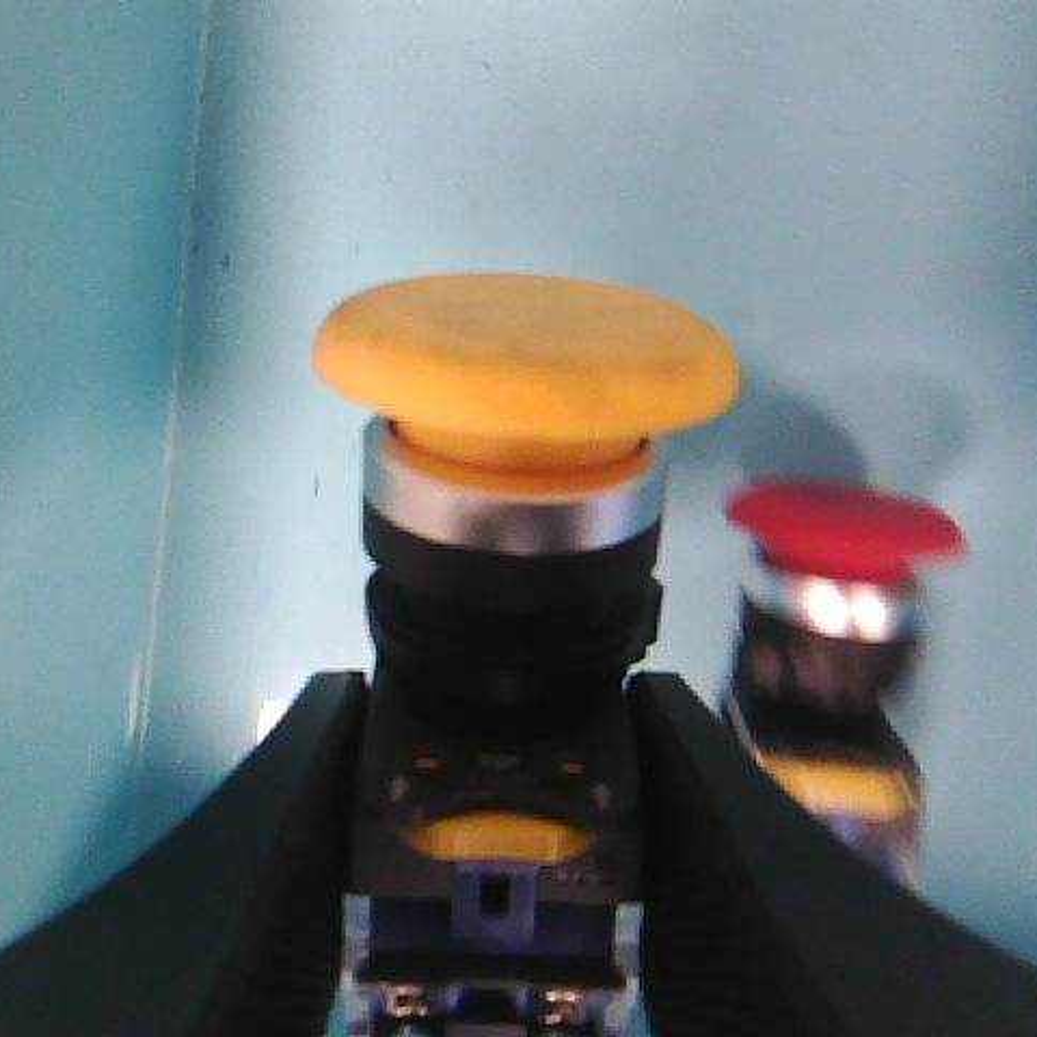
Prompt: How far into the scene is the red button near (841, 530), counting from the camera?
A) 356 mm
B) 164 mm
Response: B

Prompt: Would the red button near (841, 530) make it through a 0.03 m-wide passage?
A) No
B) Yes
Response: B

